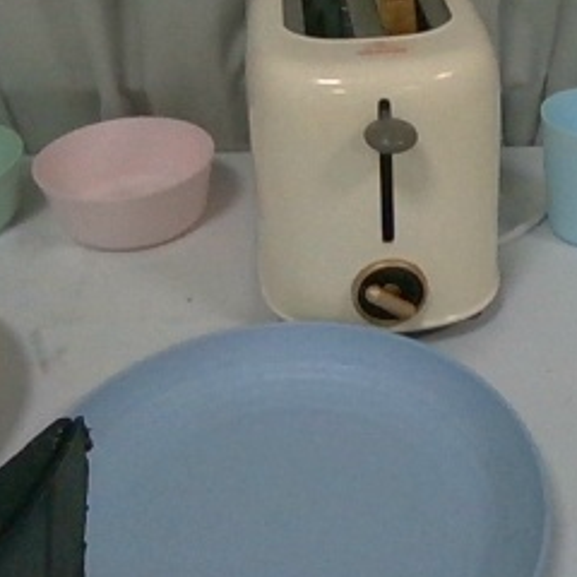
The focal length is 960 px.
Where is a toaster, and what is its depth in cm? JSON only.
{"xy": [373, 126], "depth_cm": 44.4}
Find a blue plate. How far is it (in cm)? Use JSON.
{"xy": [320, 522], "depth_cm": 41.4}
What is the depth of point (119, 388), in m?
0.461
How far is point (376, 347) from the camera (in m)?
0.487
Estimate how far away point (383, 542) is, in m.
0.404
